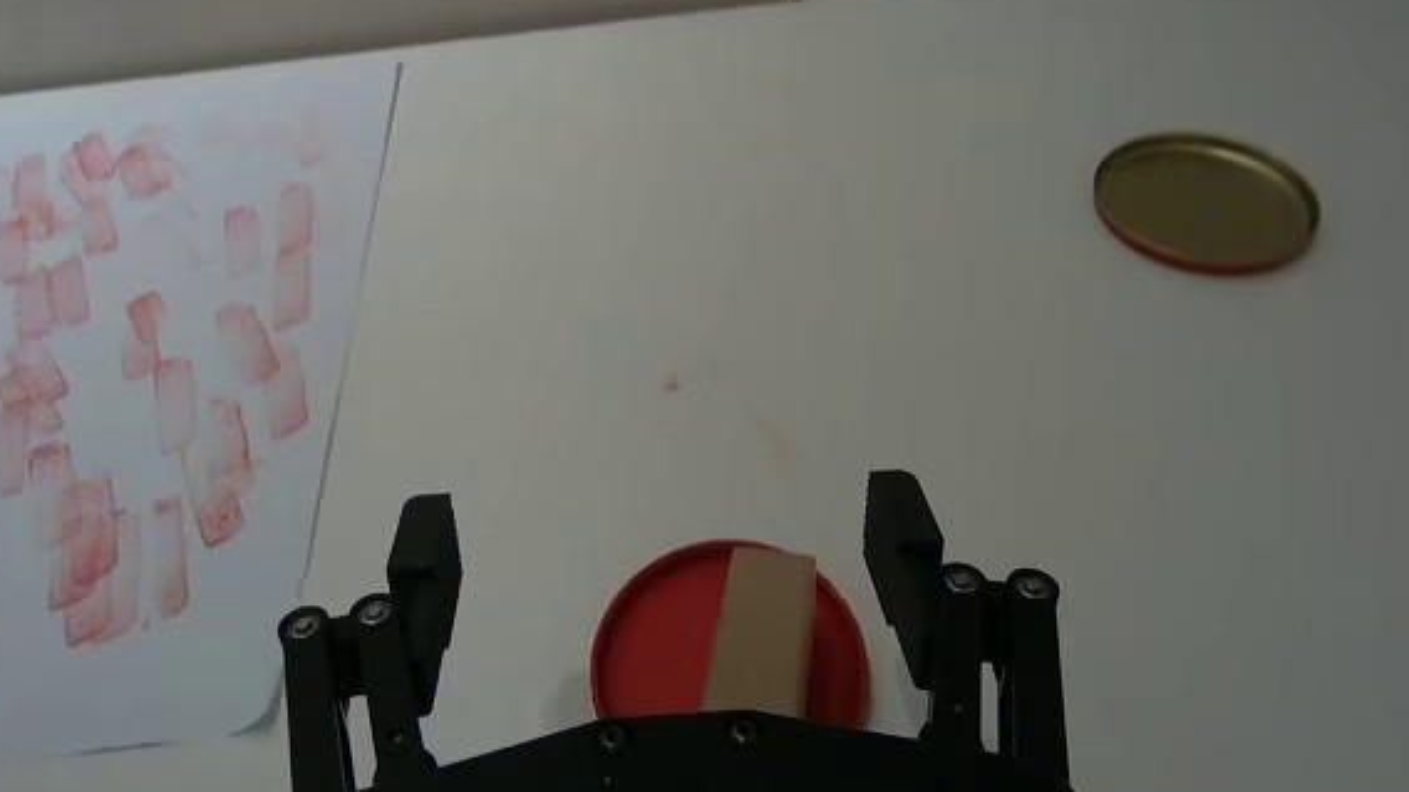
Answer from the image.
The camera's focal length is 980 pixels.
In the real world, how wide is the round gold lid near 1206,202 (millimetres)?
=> The estimated width of the round gold lid near 1206,202 is 68 millimetres.
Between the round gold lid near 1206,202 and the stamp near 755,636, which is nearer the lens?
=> Between the round gold lid near 1206,202 and the stamp near 755,636, the nearer to the camera turns out to be the stamp.
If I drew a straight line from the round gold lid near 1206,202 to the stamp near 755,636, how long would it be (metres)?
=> A straight line from the round gold lid near 1206,202 to the stamp near 755,636 would be 0.221 metres long.
